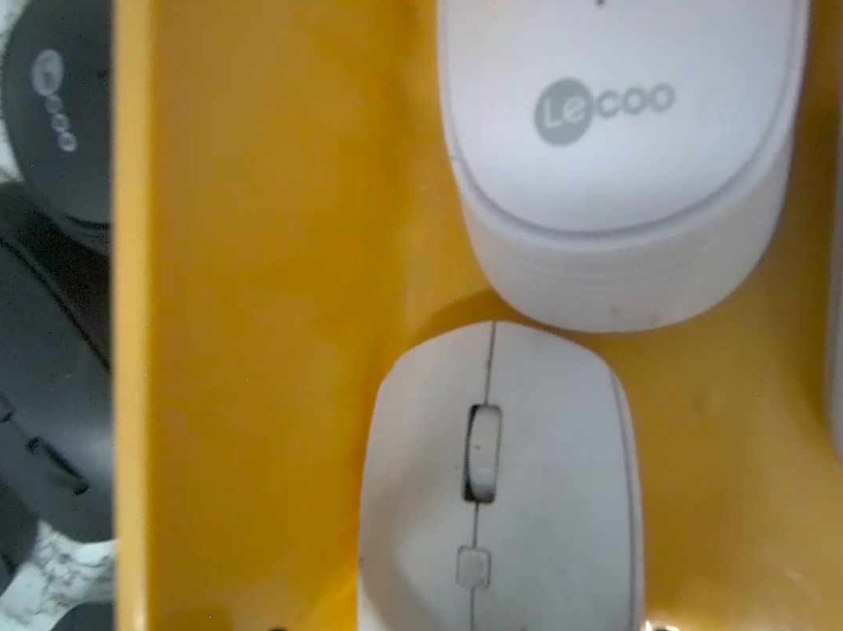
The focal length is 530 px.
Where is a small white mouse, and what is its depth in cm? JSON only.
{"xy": [501, 563], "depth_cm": 9.0}
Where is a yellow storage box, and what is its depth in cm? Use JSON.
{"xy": [240, 314], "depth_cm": 8.3}
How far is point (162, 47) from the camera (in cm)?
6.6
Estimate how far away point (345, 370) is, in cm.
10.9
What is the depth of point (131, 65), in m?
0.064
